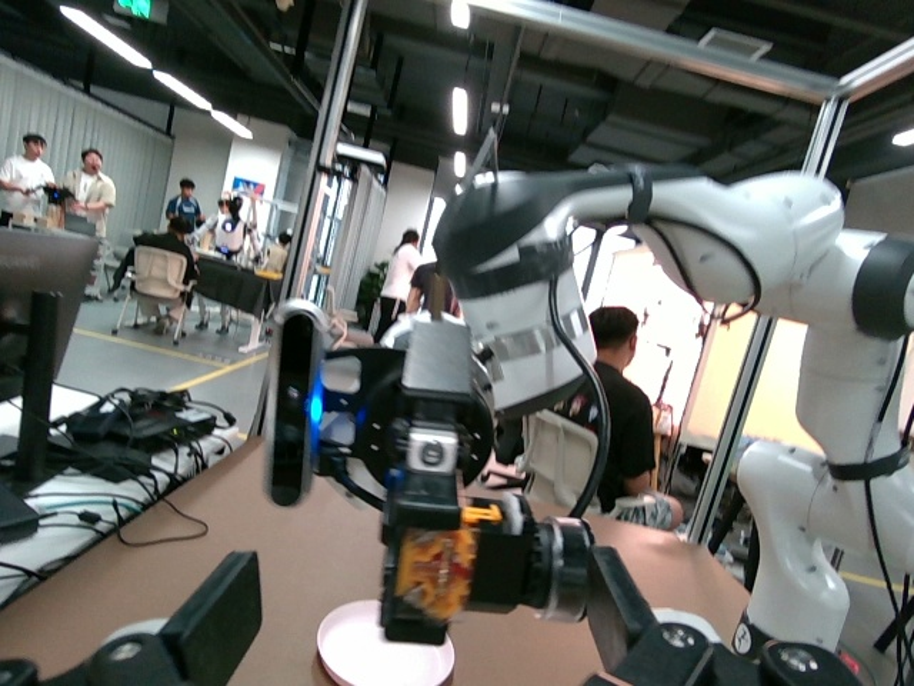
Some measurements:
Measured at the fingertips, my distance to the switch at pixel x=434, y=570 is 2.0 cm.
